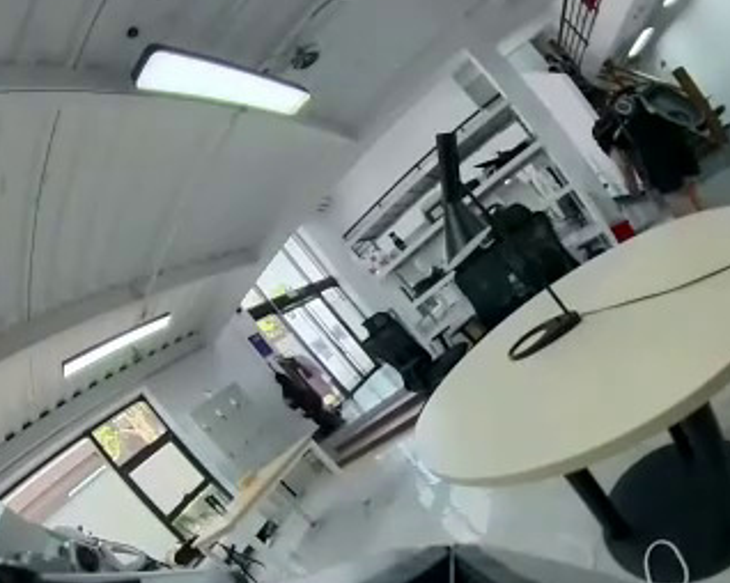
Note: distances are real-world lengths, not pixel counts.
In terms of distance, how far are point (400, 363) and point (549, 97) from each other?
4437mm

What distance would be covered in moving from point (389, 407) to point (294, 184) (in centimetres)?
281.4

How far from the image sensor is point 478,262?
2.701 metres

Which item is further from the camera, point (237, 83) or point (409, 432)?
point (409, 432)

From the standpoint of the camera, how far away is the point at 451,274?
9.903 ft

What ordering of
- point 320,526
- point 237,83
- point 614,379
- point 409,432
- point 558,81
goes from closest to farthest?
1. point 614,379
2. point 237,83
3. point 320,526
4. point 409,432
5. point 558,81

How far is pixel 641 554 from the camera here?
582mm

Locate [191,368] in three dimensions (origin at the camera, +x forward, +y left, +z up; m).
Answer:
(4.980, 2.577, -1.017)

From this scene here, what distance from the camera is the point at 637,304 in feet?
1.699

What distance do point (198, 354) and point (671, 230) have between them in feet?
18.664

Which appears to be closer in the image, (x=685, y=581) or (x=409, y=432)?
(x=685, y=581)

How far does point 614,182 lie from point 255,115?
15.282 ft

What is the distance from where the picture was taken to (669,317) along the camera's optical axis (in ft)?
1.301

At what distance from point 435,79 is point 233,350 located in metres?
4.477

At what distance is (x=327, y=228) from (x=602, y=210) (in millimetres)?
7190

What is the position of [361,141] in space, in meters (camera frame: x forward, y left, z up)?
(3.613, 0.075, 1.542)

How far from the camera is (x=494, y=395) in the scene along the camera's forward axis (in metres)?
0.648

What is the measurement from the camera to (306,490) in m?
4.292

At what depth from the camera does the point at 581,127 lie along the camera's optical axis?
4.195 metres

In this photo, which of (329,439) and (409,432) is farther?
(329,439)

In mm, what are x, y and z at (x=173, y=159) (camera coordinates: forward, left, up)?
(2441, 1359, 954)

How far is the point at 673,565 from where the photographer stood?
0.476 meters

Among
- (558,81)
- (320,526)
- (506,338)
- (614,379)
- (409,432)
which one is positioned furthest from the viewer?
(558,81)
